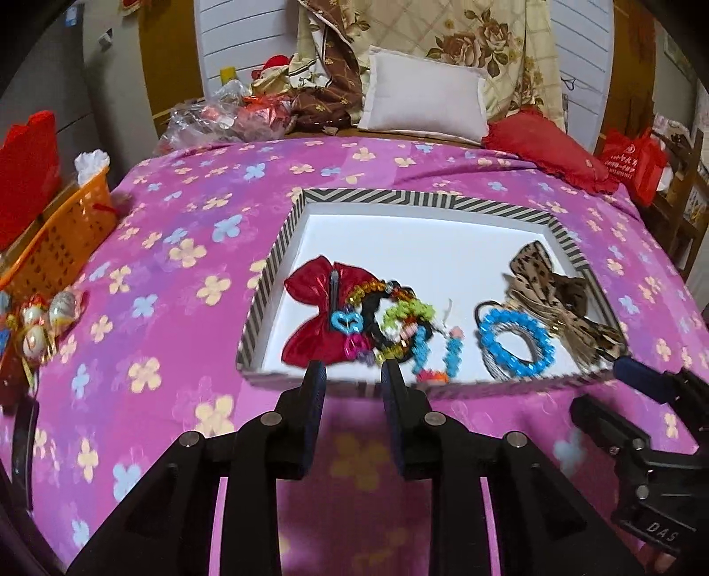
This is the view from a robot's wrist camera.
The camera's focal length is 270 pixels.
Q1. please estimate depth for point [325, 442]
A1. approximately 15.9 centimetres

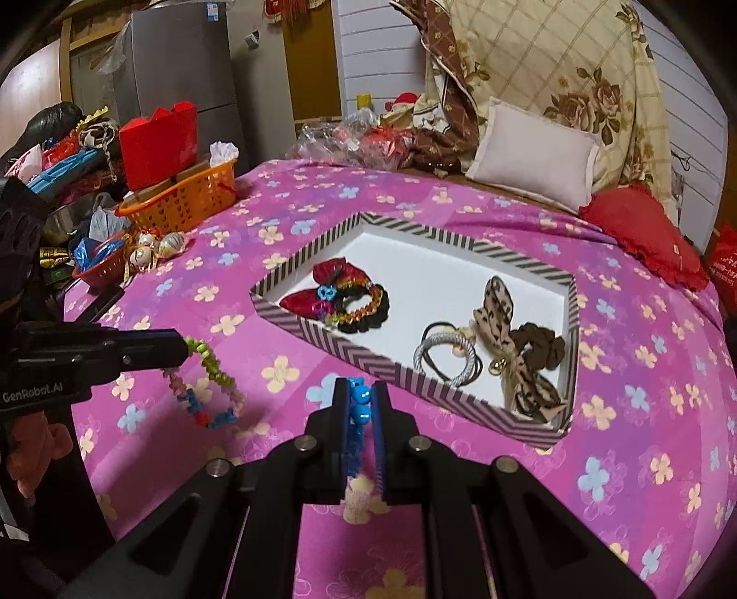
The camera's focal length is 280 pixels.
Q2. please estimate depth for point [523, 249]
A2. approximately 38.7 centimetres

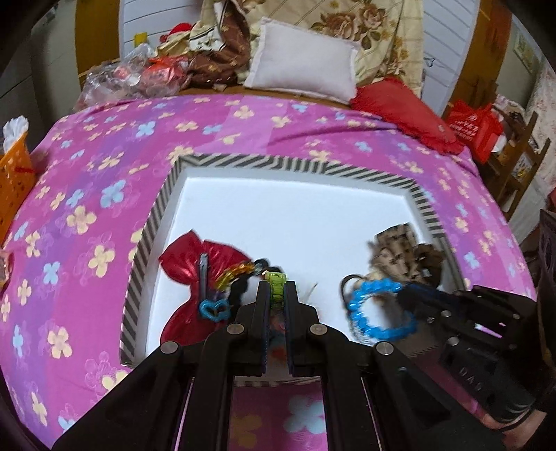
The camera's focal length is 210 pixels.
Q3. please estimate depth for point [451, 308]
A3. approximately 10.8 centimetres

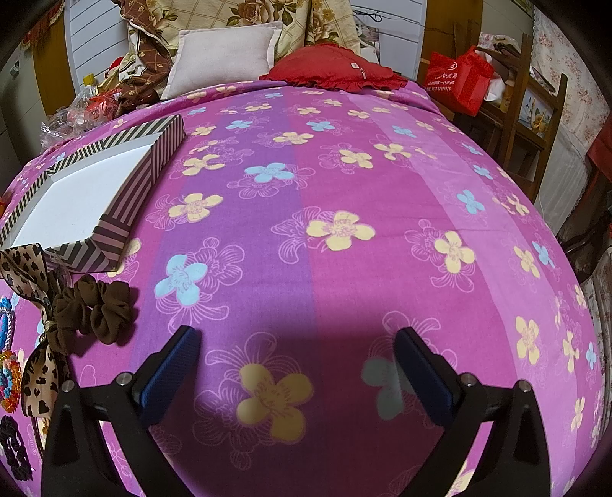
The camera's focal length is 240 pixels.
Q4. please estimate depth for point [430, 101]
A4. approximately 40.0 centimetres

